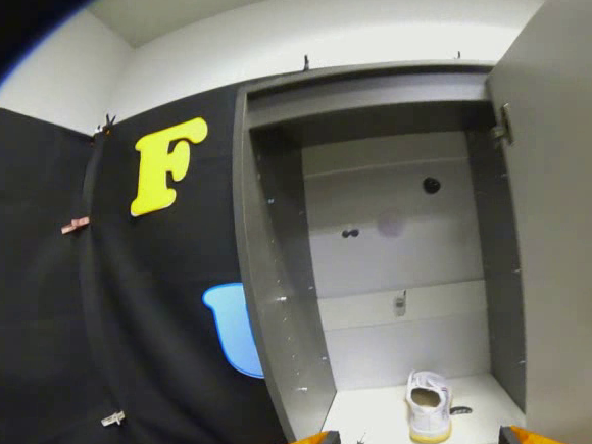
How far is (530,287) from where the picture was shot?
31.2 cm

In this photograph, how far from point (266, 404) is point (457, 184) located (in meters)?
0.757

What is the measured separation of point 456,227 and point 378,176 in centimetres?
20.2

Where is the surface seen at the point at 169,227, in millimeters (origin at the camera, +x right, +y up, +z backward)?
(-351, 3, -879)

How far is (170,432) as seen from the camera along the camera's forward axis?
78.1 centimetres

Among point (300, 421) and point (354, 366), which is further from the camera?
point (354, 366)

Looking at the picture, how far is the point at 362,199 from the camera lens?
678 millimetres

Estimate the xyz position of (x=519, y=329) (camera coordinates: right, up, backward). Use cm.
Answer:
(32.6, -17.7, -39.0)

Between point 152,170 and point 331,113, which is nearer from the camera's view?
point 331,113

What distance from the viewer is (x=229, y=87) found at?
0.913 metres

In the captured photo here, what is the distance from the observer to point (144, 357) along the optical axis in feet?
2.716

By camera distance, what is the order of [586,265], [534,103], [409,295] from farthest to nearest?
[409,295] → [534,103] → [586,265]

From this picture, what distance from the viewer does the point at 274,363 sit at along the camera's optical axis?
390 mm

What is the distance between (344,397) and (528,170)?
1.913ft

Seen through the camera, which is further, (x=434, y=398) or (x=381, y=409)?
(x=381, y=409)

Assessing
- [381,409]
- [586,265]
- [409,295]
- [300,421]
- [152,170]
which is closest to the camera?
[586,265]

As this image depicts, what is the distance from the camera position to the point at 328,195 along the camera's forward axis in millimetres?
700

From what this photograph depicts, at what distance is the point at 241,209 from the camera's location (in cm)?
41.5

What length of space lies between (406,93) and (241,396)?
0.842 m

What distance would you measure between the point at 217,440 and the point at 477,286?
853 mm

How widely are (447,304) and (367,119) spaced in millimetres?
432

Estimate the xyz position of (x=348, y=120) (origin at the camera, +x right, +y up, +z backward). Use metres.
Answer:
(0.070, 0.187, -0.515)

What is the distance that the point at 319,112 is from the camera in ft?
1.454
